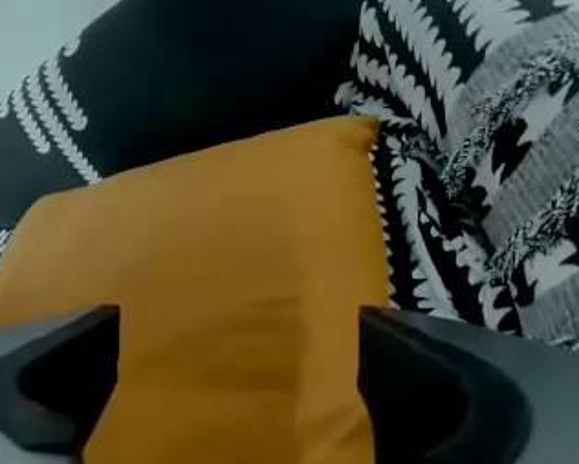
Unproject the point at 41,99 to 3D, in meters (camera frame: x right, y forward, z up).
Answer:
(-0.469, 0.354, 0.234)

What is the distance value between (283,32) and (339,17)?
8.2 centimetres

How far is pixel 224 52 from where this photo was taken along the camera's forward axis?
1.105 ft

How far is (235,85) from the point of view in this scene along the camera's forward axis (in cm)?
37.5

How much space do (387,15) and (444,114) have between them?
0.146 meters

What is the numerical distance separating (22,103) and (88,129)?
177 millimetres

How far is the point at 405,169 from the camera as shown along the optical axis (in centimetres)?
28.9

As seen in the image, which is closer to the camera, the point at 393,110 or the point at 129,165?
the point at 393,110

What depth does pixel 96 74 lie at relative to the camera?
1.107 feet

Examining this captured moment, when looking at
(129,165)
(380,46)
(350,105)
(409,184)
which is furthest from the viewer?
(129,165)

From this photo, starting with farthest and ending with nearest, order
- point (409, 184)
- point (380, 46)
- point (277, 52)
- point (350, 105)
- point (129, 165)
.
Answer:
point (129, 165)
point (350, 105)
point (277, 52)
point (380, 46)
point (409, 184)

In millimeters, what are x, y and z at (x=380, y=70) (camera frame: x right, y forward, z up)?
(134, 341, 215)

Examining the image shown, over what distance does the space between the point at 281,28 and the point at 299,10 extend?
0.036 m

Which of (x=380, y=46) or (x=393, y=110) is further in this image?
(x=393, y=110)

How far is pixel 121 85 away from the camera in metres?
0.356

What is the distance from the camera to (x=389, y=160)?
304 millimetres

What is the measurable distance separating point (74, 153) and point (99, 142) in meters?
0.078

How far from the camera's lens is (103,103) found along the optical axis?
0.373 m

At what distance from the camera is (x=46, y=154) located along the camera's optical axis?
1.426 feet

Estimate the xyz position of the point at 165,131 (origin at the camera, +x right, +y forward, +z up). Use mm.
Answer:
(-212, 422, 171)

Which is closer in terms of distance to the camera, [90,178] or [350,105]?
[350,105]

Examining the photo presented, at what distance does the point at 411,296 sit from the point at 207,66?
0.389 metres

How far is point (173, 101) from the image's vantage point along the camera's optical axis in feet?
1.263
